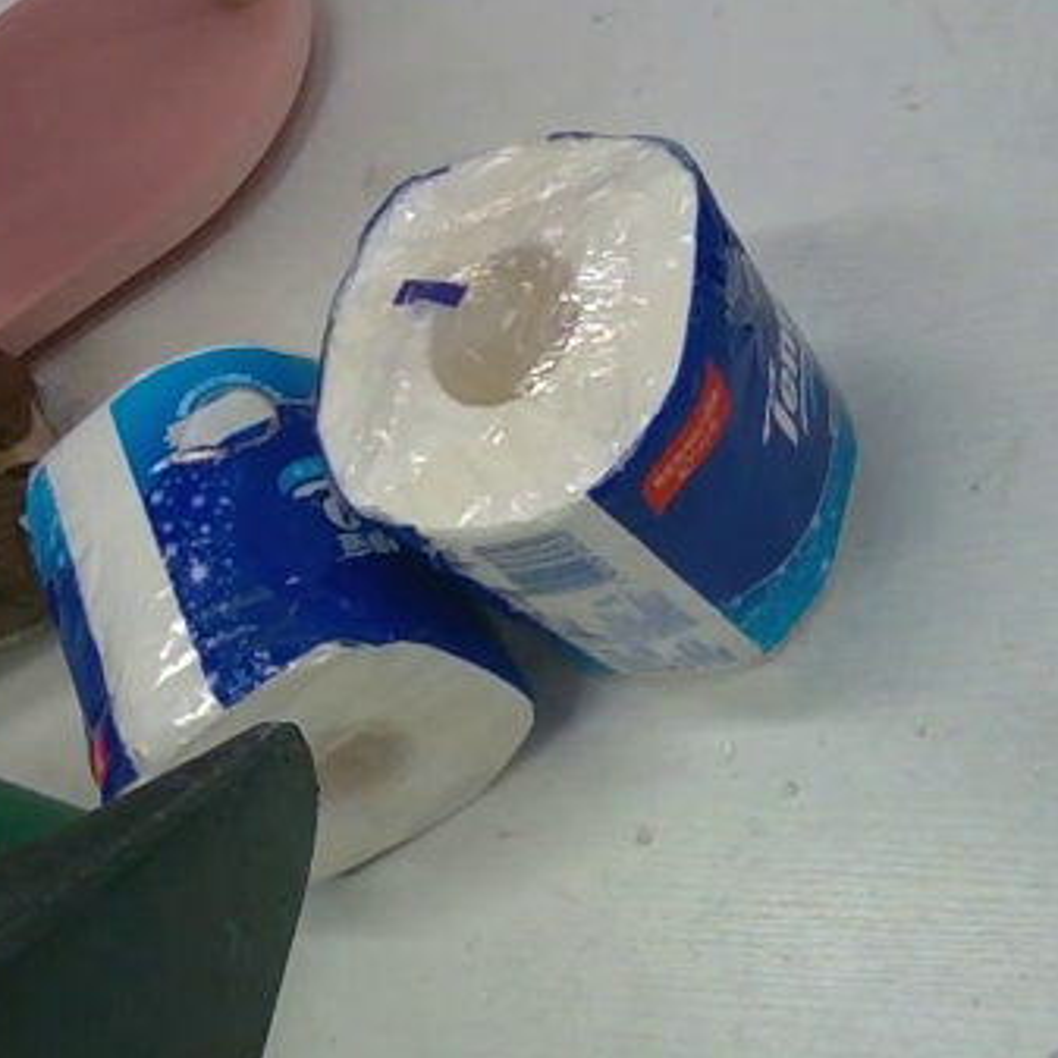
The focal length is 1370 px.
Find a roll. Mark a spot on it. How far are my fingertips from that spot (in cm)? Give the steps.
Where the fingertips would meet: at (700, 756), depth ≈ 14.9 cm
Roll: at (585, 419), depth ≈ 29.0 cm
Forward = object depth - fingertip depth = 29.0 - 14.9 = 14.1 cm
Right of the fingertips ≈ -2.7 cm
Down from the fingertips ≈ -5.4 cm
Total distance = √(forward² + right² + down²) = √(14.1² + (-2.7)² + (-5.4)²) = 15.3 cm
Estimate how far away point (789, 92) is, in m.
0.449
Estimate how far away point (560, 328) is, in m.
0.302
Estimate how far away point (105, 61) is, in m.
0.558
